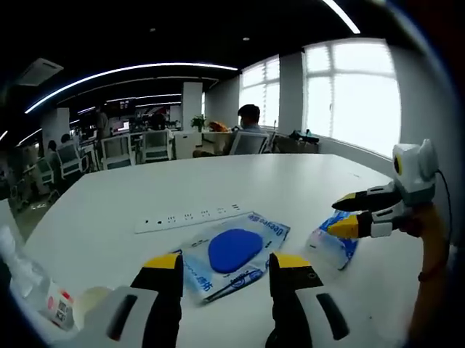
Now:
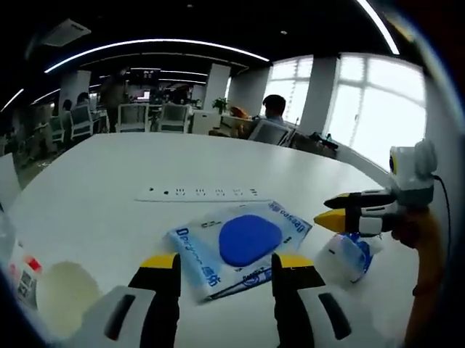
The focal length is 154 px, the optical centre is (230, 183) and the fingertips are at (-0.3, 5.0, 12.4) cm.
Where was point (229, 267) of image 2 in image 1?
[218, 275]
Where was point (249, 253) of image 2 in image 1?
[235, 261]
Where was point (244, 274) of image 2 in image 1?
[231, 278]
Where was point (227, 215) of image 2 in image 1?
[213, 233]
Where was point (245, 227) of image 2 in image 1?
[230, 239]
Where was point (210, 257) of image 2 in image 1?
[202, 268]
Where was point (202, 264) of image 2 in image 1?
[197, 275]
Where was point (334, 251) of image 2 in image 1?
[315, 245]
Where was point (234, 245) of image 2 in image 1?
[221, 256]
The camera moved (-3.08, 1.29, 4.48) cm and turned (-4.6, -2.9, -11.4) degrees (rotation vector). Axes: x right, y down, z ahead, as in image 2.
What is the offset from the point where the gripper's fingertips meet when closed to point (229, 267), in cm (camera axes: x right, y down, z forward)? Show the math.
Match in image 1: (218, 275)
Lens distortion: too large to triangulate
Estimated depth: about 17.2 cm
Right of the camera: about -0.2 cm
Down from the camera: about 10.6 cm
Offset = (right, down, depth) - fingertips = (-0.2, 10.6, 17.2) - (-0.3, 5.0, 12.4) = (0.1, 5.6, 4.8) cm
If I closed now, would that point be between the fingertips? no
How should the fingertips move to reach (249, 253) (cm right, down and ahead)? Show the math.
Match in image 1: (235, 261)
Lens distortion: too large to triangulate
Estimated depth: about 19.4 cm
Right of the camera: about 2.6 cm
Down from the camera: about 9.6 cm
Offset = (right, down, depth) - fingertips = (2.6, 9.6, 19.4) - (-0.3, 5.0, 12.4) = (2.9, 4.6, 7.0) cm
If I closed now, would that point be between the fingertips? no
